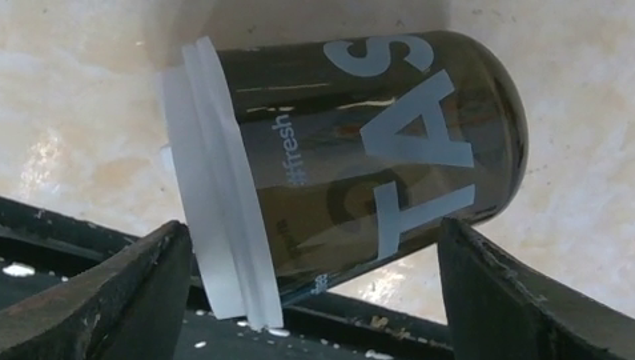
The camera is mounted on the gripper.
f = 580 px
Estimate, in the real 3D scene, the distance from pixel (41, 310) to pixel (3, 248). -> It comes to 18.3 cm.
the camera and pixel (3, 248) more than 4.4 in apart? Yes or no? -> Yes
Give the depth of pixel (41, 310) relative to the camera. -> Its depth is about 8.8 cm.
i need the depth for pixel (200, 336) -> Pixel (200, 336) sits about 29.6 cm away.
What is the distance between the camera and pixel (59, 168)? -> 22.4 cm, roughly.
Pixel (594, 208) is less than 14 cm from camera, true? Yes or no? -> No
